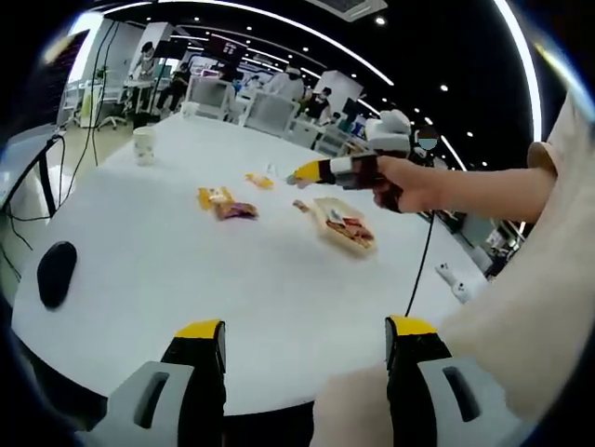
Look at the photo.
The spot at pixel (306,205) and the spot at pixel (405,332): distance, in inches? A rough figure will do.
around 19 in
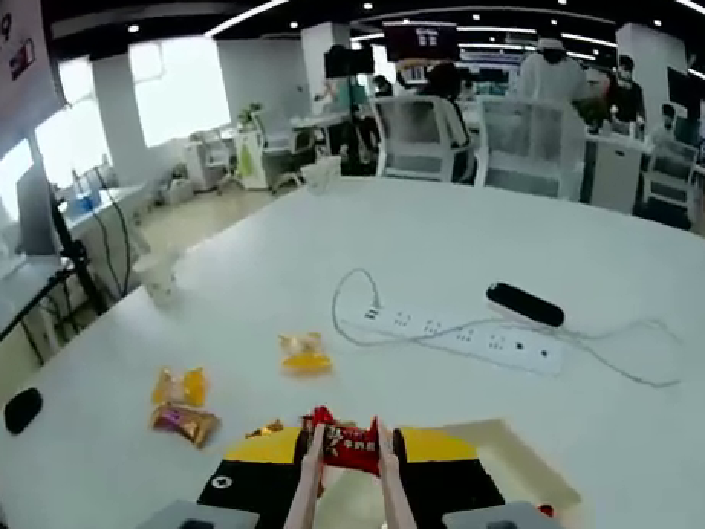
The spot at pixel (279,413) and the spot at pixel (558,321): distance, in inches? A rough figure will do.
around 14 in
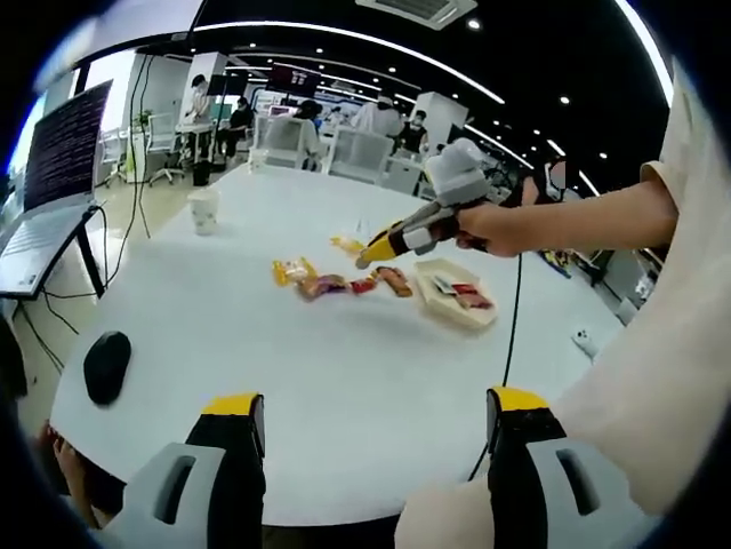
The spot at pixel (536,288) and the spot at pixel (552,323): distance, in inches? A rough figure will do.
around 8 in
